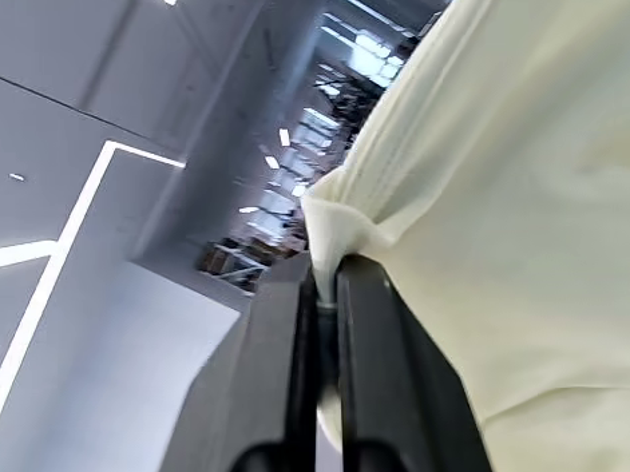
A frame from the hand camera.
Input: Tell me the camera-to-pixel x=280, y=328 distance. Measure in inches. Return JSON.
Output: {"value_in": 2.7}
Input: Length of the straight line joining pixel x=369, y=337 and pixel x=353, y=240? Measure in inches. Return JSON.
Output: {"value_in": 1.0}
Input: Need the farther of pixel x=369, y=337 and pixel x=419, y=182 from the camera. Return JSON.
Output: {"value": "pixel x=419, y=182"}
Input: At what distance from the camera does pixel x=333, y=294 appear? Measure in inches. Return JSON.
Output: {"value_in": 3.2}
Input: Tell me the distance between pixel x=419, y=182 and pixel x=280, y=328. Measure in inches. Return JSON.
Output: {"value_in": 1.9}
